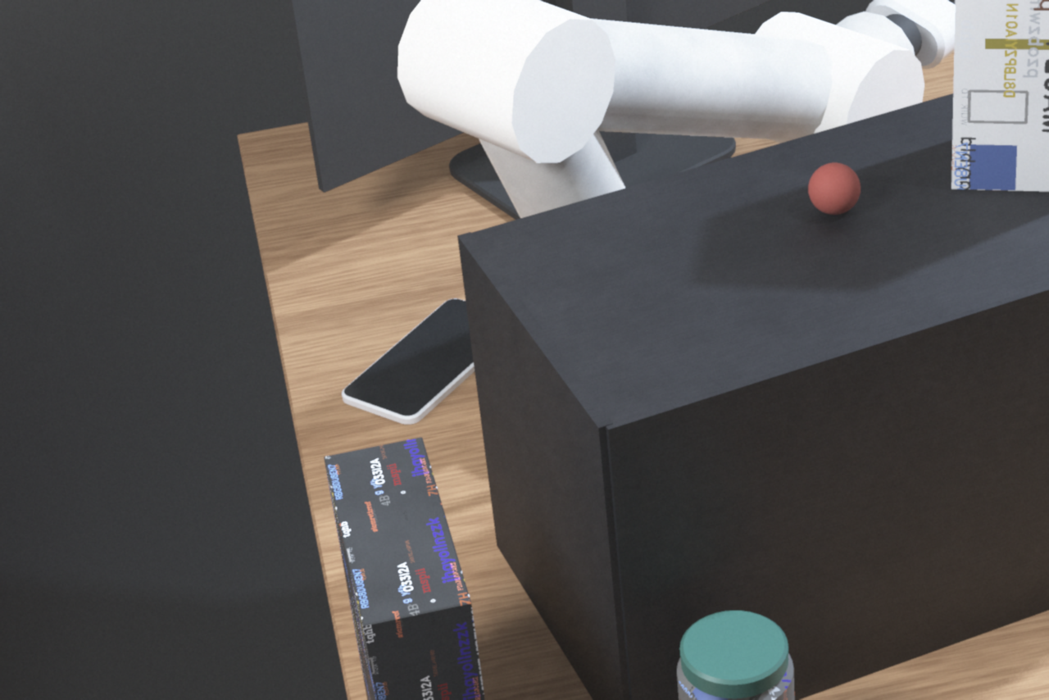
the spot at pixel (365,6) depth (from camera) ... 1.83 metres.
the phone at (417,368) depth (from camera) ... 1.81 metres.
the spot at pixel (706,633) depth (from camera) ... 1.36 metres.
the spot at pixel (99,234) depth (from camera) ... 3.56 metres.
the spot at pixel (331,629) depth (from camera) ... 2.76 metres.
